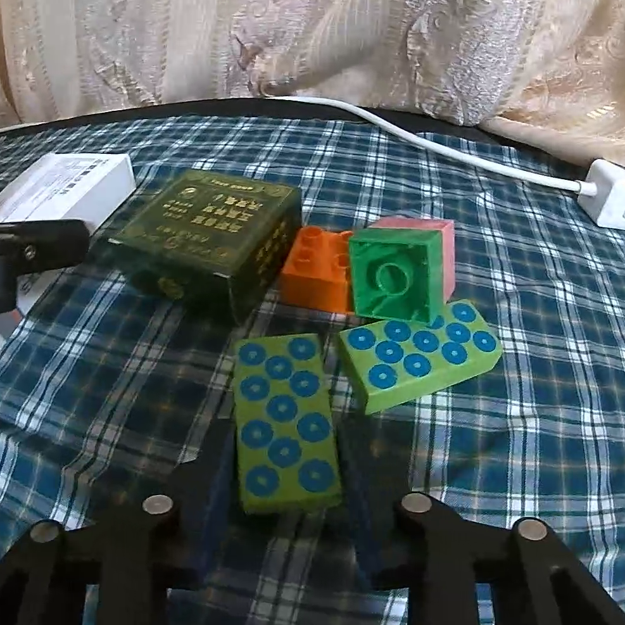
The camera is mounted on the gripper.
[request] Not the length, the width: how wide is the green brick @ x=286, y=450 in millimeters?
[reply] The green brick @ x=286, y=450: about 28 mm.
[request] The green brick @ x=286, y=450 is how far from the camera in millimeters?
[reply] Roughly 108 mm from the viewpoint.
